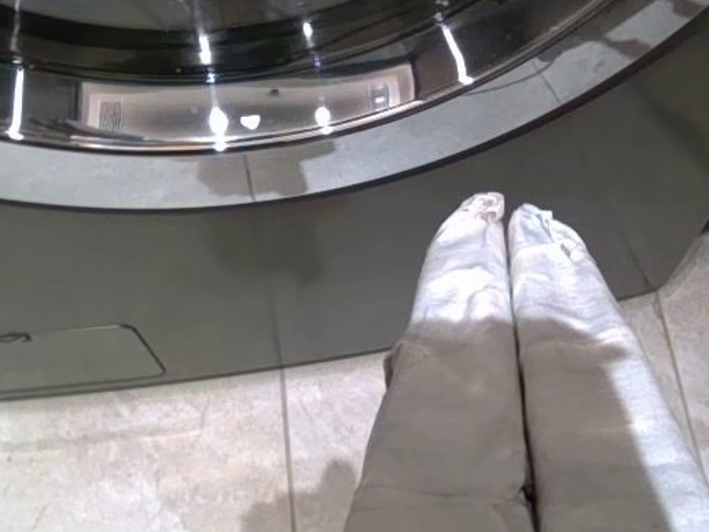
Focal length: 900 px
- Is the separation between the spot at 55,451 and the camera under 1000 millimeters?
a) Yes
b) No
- a)
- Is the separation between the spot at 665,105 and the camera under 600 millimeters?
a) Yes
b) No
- a)
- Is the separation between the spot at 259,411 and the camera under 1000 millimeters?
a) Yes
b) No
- a)
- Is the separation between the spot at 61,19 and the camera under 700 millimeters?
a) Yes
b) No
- a)
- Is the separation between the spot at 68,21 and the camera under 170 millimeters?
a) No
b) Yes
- a)
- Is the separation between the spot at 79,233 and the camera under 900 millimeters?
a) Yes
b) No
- a)
